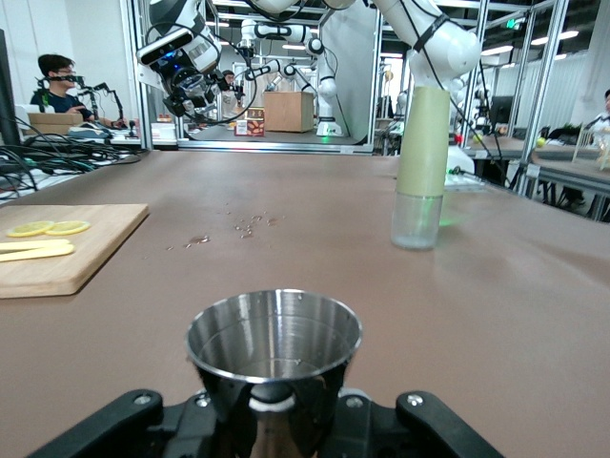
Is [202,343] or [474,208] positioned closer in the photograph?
[202,343]

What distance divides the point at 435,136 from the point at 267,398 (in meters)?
0.510

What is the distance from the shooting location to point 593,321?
39.1 cm

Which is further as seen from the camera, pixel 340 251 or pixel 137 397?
pixel 340 251

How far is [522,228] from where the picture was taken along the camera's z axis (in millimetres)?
719

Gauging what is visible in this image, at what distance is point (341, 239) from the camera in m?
0.607

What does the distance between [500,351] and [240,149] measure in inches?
83.47

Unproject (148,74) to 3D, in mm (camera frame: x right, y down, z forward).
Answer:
(-393, -387, 899)

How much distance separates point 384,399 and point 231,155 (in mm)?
1495

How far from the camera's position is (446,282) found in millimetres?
468

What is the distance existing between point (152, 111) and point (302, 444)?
1.787 metres

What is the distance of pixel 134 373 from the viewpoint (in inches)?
11.23

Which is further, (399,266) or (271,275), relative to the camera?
(399,266)

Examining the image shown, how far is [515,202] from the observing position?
0.930 m

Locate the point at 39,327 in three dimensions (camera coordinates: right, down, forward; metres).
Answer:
(-0.247, 0.087, 0.336)

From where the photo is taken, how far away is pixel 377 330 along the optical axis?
0.358m

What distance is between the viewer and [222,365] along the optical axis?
122mm

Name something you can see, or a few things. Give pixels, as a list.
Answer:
- cardboard box (289, 112)
